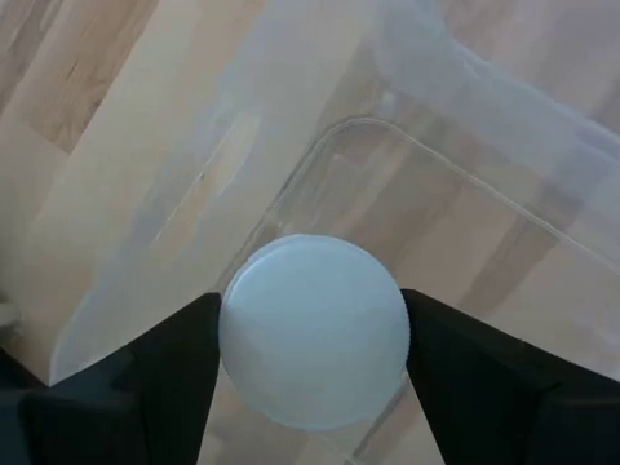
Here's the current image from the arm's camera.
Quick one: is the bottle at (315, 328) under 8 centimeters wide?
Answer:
Yes
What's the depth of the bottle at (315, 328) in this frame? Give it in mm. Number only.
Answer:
96
